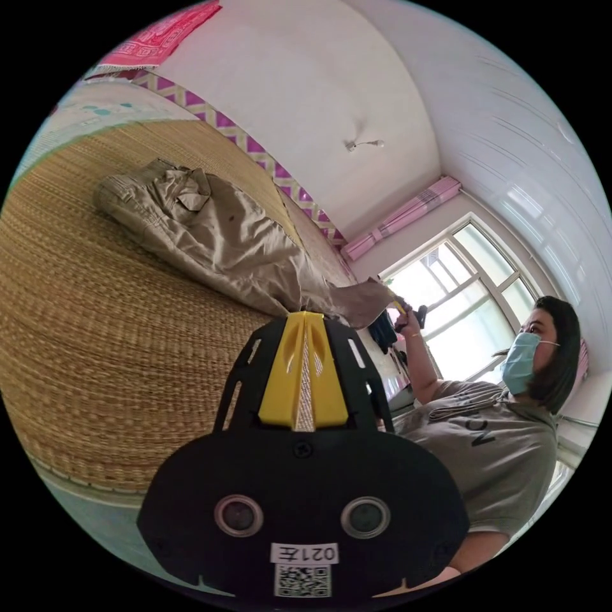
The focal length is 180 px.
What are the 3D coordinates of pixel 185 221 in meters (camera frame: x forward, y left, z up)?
(0.351, 0.309, 0.225)

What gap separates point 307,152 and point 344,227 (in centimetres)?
163.1

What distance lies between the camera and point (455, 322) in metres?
2.34

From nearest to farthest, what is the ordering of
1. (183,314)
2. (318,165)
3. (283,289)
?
(183,314), (283,289), (318,165)

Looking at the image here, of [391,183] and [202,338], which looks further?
[391,183]

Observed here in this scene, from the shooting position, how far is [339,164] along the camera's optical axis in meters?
2.16

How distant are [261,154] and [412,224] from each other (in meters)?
2.85

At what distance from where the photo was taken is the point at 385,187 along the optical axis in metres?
2.63

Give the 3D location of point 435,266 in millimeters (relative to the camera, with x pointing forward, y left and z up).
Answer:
(2741, -2286, 835)

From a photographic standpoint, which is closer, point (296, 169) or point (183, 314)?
point (183, 314)

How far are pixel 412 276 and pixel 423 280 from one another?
22.8 cm

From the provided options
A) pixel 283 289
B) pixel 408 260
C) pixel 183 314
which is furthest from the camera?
pixel 408 260

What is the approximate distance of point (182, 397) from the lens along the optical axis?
0.22m

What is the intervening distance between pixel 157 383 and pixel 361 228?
3.85 m

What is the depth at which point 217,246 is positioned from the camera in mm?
387

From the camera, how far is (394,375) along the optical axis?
1.52 meters

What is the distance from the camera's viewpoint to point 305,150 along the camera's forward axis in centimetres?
188.2

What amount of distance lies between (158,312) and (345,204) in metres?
3.33

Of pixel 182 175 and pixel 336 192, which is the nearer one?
pixel 182 175

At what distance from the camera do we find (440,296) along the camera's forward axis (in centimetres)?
258.3

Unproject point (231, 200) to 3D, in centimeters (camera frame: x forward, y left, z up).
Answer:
(49.4, 25.6, 36.7)

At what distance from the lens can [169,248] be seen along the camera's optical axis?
25.8cm

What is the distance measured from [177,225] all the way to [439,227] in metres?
3.75
